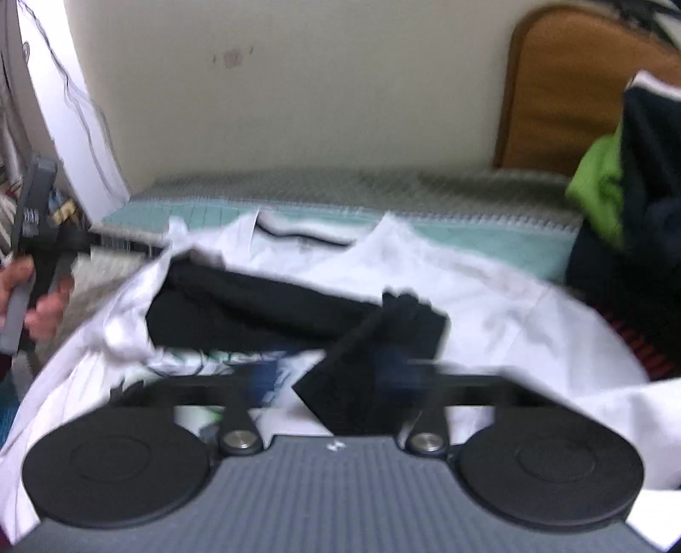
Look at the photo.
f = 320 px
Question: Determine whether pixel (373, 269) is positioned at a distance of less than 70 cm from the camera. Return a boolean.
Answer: true

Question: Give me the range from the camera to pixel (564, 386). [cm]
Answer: 21.2

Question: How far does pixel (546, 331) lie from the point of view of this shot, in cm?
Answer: 25.6

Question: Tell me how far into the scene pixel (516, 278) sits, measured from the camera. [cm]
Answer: 31.3

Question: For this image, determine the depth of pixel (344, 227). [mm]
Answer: 472

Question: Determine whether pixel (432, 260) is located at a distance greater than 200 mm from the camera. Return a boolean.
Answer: true

